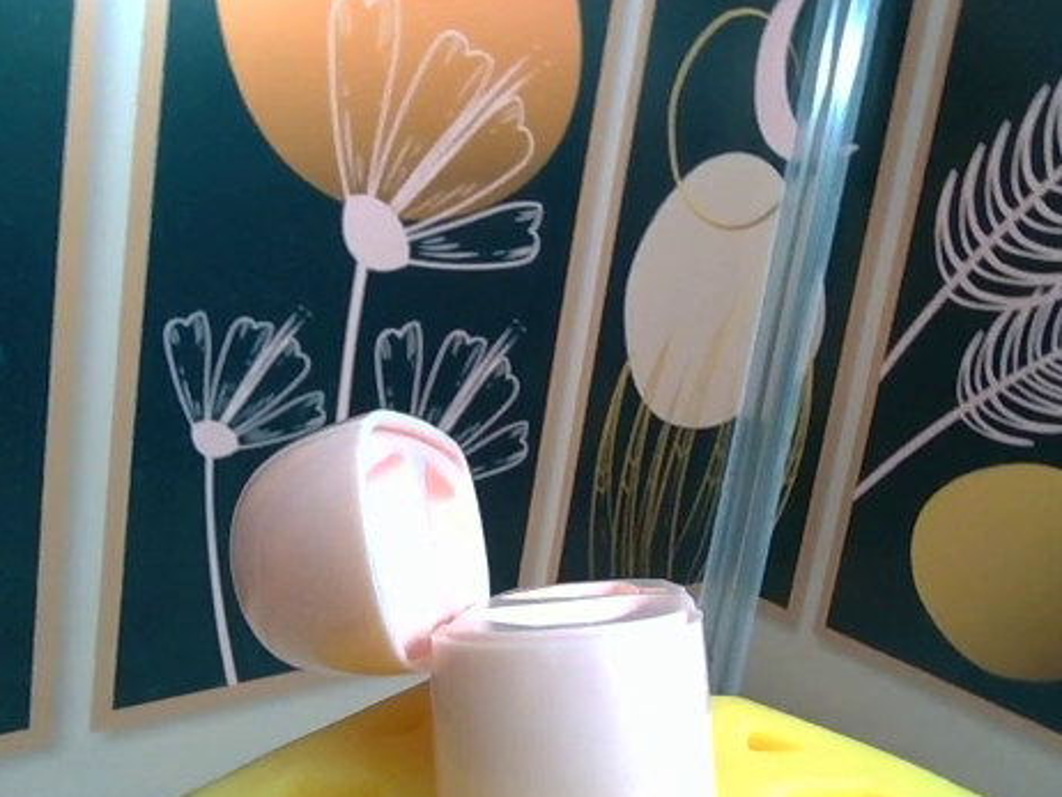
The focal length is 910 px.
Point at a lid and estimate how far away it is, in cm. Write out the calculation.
Pixel: (357, 527)
Endpoints: (338, 426), (376, 672)
Apparent size = sqrt((376 - 338)^2 + (672 - 426)^2) = 249 px
Physical size: about 2.0 cm
Distance from the camera = focal length * physical size / apparent size = 910 * 2.0 / 249 = 7.3 cm
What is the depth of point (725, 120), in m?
0.779
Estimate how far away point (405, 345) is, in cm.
61.3
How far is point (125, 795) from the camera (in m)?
0.548
